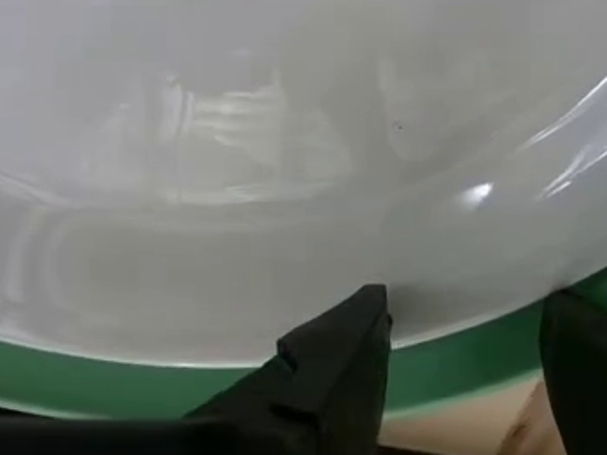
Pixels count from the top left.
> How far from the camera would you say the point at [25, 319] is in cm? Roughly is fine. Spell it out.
Fourteen centimetres.
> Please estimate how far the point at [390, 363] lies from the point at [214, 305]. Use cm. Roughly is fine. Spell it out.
Four centimetres.
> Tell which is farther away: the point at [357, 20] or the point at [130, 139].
The point at [130, 139].
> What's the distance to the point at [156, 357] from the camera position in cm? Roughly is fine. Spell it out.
Thirteen centimetres.
